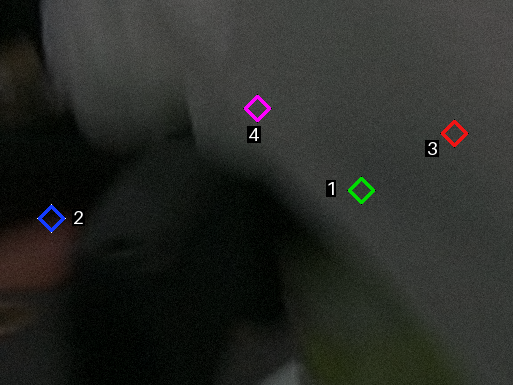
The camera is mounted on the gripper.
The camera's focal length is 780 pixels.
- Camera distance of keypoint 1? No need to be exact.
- It's 3 inches away.
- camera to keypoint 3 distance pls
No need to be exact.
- Estimated at 3 inches.
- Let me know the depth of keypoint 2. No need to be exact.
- 6 inches, roughly.
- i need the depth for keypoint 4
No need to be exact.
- The camera is 3 inches from keypoint 4.
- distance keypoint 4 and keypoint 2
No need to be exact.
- ~4 inches
